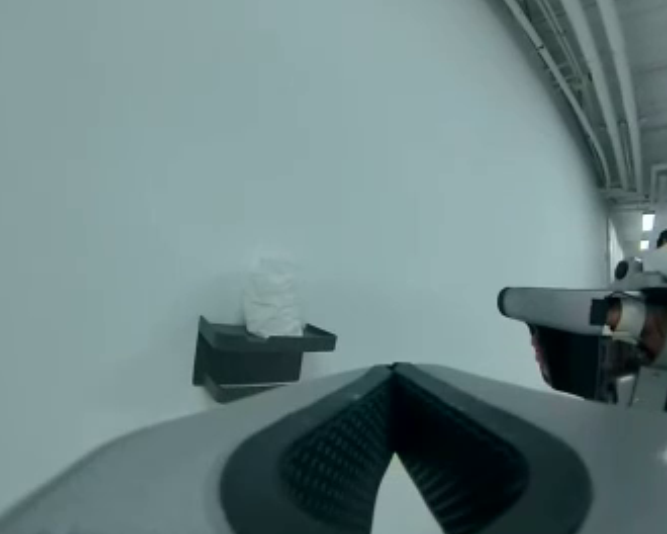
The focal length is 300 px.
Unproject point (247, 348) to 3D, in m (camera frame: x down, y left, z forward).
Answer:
(0.096, 0.101, 0.358)

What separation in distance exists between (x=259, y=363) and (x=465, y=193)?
692 millimetres

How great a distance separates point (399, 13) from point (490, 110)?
50.1 cm

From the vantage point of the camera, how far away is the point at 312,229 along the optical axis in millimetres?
511

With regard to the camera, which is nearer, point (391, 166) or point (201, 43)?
point (201, 43)

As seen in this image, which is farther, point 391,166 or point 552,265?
point 552,265

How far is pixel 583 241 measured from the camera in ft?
6.145

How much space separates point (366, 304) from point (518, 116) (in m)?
1.129

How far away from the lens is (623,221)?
379.5 cm

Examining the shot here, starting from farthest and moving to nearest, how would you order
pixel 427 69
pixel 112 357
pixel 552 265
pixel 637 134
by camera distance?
pixel 637 134, pixel 552 265, pixel 427 69, pixel 112 357

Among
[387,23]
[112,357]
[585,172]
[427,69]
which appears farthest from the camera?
[585,172]

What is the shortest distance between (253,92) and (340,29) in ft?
0.869

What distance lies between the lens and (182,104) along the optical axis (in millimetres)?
372

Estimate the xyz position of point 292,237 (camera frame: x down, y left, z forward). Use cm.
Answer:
(-4.6, 6.7, 49.0)

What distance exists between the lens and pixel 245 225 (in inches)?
17.44

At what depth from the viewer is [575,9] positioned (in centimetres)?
81.1

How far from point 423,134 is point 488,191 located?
35.8cm

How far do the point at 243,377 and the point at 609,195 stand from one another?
395.0 centimetres

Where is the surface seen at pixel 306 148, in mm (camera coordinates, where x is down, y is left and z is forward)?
(-199, 50, 493)

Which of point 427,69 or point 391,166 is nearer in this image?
point 391,166

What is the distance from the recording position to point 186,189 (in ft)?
1.280

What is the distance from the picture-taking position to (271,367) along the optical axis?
18.50 inches

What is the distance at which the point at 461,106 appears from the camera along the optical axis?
0.786 m
